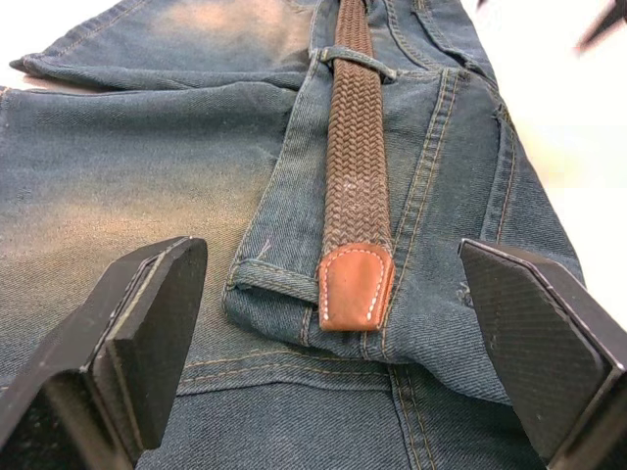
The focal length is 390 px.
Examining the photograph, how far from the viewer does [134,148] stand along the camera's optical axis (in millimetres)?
208

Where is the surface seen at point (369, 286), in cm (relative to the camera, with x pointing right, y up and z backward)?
(2.1, -1.9, -14.2)

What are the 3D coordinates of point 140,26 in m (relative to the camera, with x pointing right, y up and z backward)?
(-0.129, 0.155, -0.283)

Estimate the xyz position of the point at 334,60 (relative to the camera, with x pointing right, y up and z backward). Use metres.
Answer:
(0.013, 0.106, -0.234)

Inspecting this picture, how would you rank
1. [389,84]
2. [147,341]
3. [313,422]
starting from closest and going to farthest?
[147,341], [313,422], [389,84]

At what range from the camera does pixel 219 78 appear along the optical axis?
0.238m

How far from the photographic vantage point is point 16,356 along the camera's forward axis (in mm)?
143

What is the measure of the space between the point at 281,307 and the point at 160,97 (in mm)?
143

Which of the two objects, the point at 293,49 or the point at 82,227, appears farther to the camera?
the point at 293,49

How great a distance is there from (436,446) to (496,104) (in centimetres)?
19.2

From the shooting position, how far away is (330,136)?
198mm

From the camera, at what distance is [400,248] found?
0.568 ft

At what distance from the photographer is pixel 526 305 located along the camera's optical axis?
0.215 ft

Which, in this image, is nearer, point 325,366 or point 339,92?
point 325,366

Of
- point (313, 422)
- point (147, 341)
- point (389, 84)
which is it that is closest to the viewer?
point (147, 341)

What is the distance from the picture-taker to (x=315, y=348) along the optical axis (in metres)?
0.149

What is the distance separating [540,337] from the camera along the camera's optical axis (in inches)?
2.43

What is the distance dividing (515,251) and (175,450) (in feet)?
0.401

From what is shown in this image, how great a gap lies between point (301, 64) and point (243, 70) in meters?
0.039

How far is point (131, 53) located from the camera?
0.857 ft

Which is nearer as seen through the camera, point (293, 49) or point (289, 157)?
point (289, 157)

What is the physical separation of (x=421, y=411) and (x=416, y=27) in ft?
0.925

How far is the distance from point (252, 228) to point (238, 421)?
7.7 cm
